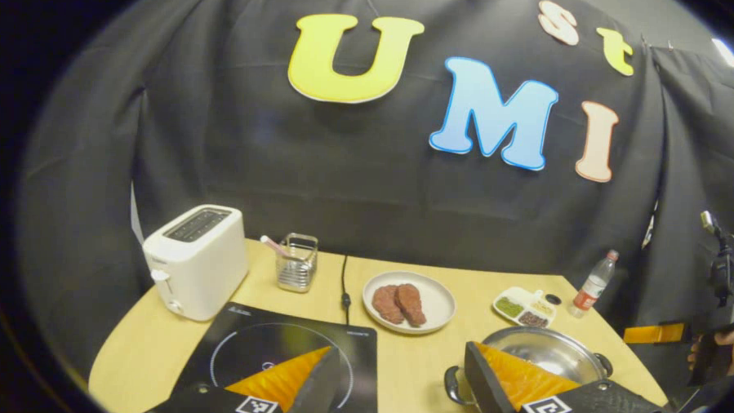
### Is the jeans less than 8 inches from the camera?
I can't see the jeans here.

### Give a pixel on a pot, and its distance along the optical axis in inches.
x=553, y=353, 13.3 inches

### Locate the white toaster and estimate the distance from the camera (inches).
x=198, y=258, 15.1 inches

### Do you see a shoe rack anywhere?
No

### Would the cooktop be farther from the viewpoint than the spot at x=562, y=260?
No

### What's the distance from my viewpoint to the spot at x=478, y=283? Reply in plain English.
27.4 inches or so.

### is the spot at x=463, y=351 more distant from the lens than the spot at x=533, y=301
No

